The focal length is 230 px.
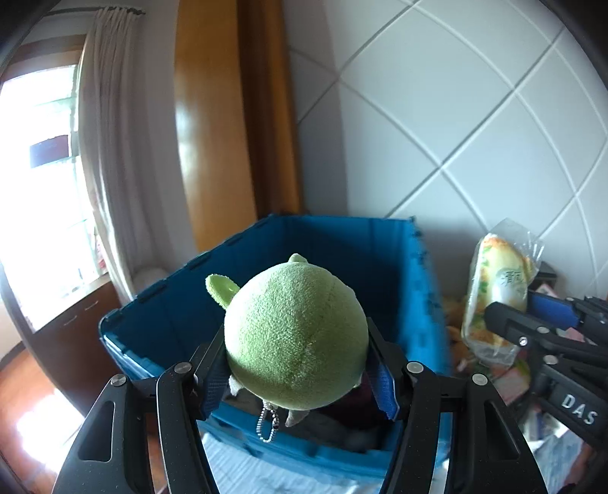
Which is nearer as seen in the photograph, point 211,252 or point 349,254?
point 211,252

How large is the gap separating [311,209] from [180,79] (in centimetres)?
68.3

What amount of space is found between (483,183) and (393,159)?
29.7cm

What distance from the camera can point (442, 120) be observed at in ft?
1.618

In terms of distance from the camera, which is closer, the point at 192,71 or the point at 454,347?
the point at 454,347

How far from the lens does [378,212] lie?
685 mm

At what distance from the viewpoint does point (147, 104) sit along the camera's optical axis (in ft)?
2.808

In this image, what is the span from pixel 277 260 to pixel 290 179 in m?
0.233

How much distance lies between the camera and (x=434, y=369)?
14.6 centimetres

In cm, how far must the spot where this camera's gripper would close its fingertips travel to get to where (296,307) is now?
5.1

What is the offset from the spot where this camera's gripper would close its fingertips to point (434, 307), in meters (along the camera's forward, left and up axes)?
(0.093, -0.148, -0.018)

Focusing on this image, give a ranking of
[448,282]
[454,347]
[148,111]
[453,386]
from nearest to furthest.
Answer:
[453,386] < [454,347] < [448,282] < [148,111]

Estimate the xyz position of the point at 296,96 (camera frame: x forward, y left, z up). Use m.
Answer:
(0.616, 0.009, 0.517)

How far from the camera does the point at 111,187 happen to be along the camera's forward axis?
813mm

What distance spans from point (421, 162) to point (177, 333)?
72.5cm

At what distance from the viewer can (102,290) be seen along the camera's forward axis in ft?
3.095

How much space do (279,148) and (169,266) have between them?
102.4cm

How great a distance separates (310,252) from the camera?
2.229 ft

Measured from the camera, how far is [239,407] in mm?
327

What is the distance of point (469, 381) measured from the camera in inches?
2.33

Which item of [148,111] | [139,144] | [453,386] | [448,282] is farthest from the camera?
[139,144]

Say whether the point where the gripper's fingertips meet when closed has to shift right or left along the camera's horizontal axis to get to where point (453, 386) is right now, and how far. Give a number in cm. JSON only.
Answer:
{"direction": "right", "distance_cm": 5.6}

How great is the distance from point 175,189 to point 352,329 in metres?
1.182

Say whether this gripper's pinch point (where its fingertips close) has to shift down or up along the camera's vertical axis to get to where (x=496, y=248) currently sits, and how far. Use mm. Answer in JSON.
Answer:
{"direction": "up", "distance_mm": 42}

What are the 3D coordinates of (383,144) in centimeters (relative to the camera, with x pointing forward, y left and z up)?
(59.5, -24.2, 33.2)

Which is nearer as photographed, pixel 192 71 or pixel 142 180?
pixel 192 71

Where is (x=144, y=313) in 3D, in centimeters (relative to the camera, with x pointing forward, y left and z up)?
(28.9, 23.2, -8.1)
